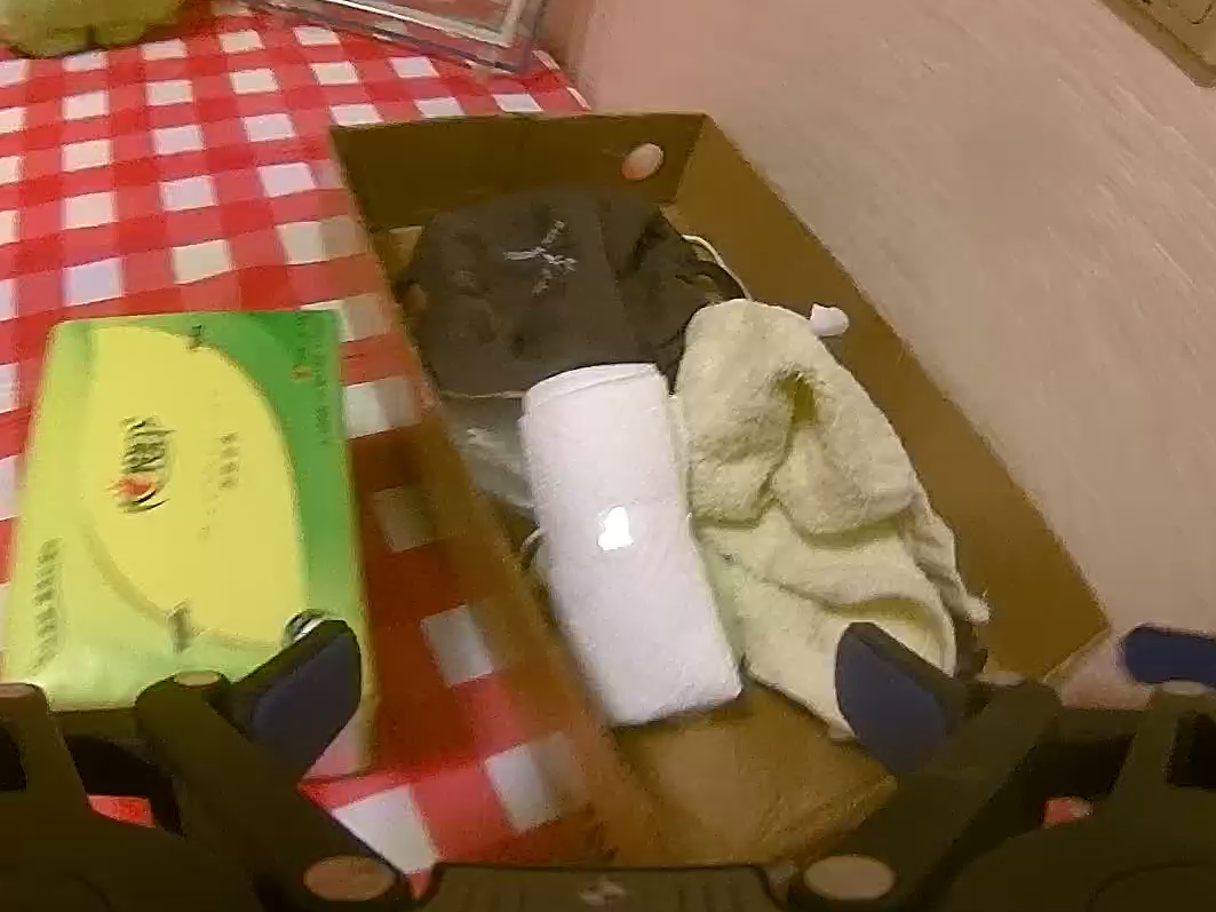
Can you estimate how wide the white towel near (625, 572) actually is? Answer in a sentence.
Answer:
The true width of the white towel near (625, 572) is 5.0 cm.
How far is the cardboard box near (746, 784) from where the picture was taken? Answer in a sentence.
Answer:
The scene depth at the cardboard box near (746, 784) is 28.4 cm.
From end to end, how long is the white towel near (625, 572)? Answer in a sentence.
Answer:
The overall length of the white towel near (625, 572) works out to 11.8 cm.
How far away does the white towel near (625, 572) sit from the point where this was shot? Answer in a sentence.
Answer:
The white towel near (625, 572) is at a depth of 27.0 cm.
